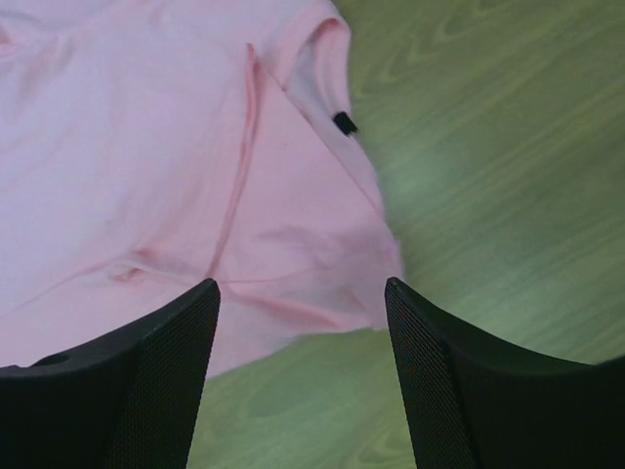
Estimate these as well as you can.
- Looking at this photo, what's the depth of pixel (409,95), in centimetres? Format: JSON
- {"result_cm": 25.8}
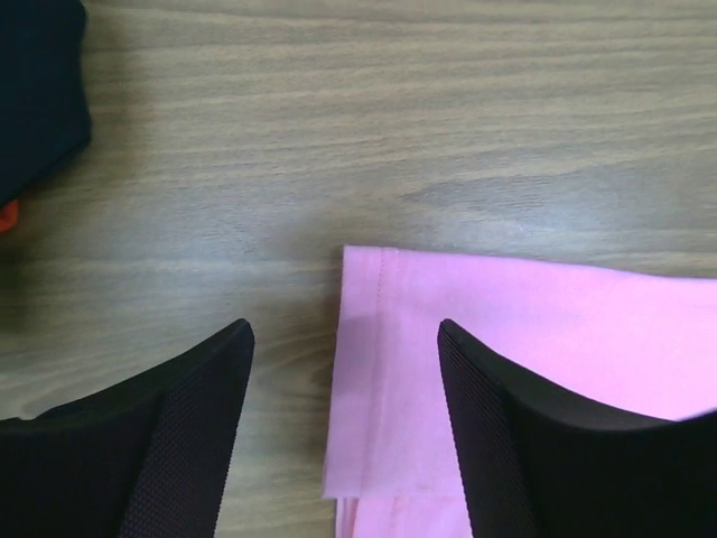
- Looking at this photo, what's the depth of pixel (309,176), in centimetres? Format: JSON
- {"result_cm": 18.7}
